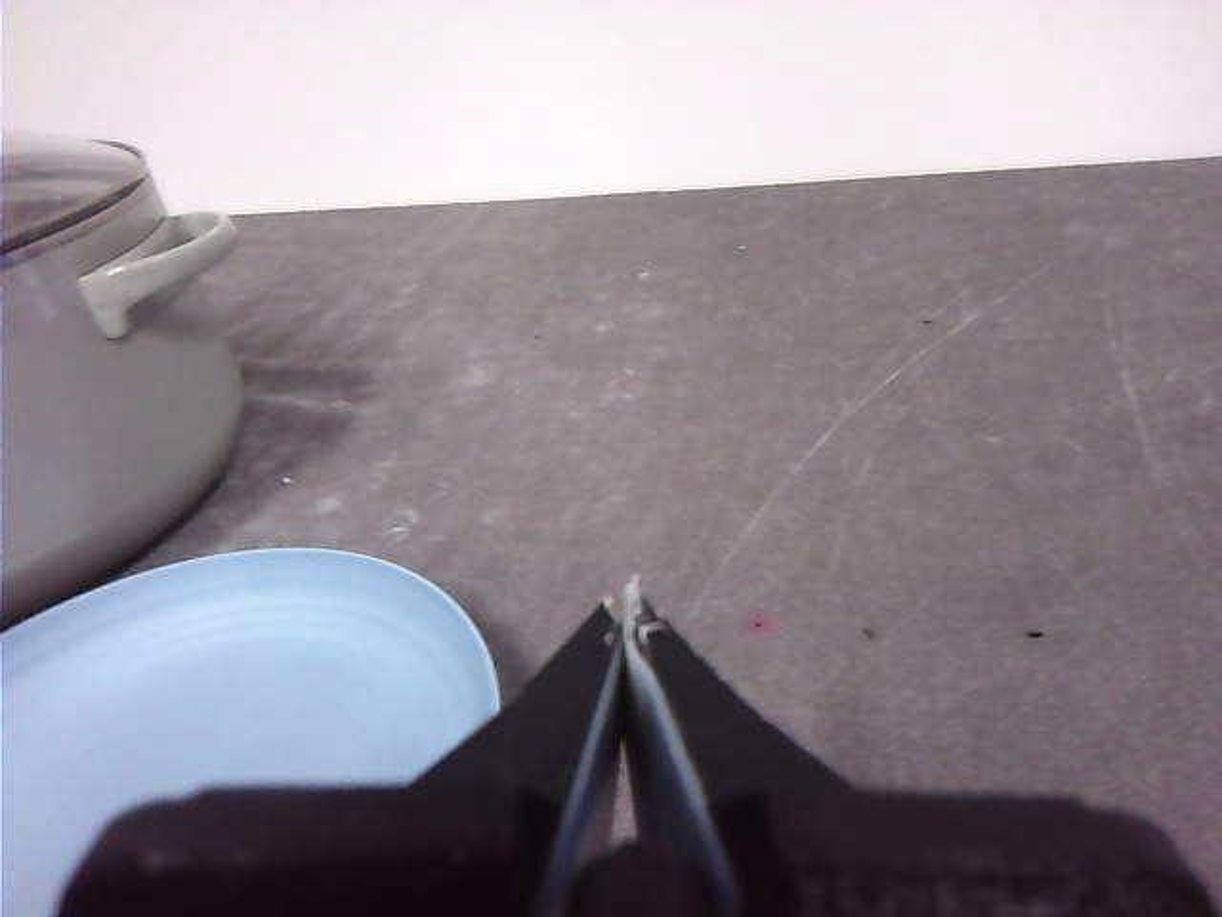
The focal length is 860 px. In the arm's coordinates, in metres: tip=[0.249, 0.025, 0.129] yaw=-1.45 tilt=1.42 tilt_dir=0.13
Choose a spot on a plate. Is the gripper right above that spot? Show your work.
Plate: pixel (291, 667)
Going straight down, the gripper lands: below the image
Gap right in the image: about -0.121 m
Gap up in the image: about 0.117 m
Image right, in the arm's axes = (cos(yaw), sin(yaw)) = (cos(-1.45), sin(-1.45)) = (0.121, -0.993)
Image up, in the arm's axes = (-sin(yaw), cos(yaw)) = (0.993, 0.121)
Move = gap right * image right + gap up * image up = -0.121 * (0.121, -0.993) + 0.117 * (0.993, 0.121) = (0.102, 0.134) m
Goal = tip + move = (0.249, 0.025) + (0.102, 0.134) = (0.351, 0.159) m
Length of the move = sqrt(0.102^2 + 0.134^2) = 0.168 m
Lined up (within 0.02 m)? 0.168 >= 0.02, so no
